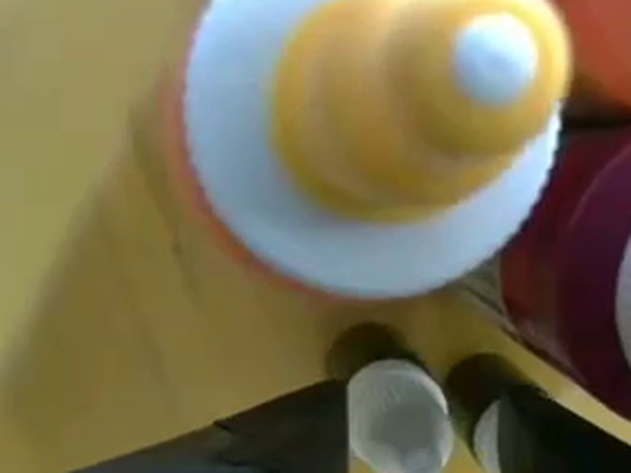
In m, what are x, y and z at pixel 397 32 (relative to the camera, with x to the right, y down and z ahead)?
(0.004, -0.011, 0.039)

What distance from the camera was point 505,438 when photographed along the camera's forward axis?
0.312 ft

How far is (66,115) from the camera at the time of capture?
0.480 feet

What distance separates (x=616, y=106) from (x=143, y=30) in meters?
0.10

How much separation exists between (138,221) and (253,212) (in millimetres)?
103

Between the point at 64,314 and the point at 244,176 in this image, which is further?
the point at 64,314

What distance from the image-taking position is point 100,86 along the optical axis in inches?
5.76

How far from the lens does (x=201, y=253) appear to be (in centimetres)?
15.1

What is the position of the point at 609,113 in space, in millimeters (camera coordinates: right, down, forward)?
(31, -13, 77)

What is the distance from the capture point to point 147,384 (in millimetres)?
153

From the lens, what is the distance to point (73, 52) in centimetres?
14.5

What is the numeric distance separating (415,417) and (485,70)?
0.303ft

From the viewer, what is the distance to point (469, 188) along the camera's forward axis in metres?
0.04

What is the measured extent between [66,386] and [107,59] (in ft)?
0.22

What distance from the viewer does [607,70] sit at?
70 millimetres

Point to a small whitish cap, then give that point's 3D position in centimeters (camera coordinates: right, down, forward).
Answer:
[400,422], at (1.4, 3.1, 12.0)

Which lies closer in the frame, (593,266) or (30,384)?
(593,266)

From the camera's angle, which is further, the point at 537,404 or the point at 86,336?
the point at 86,336
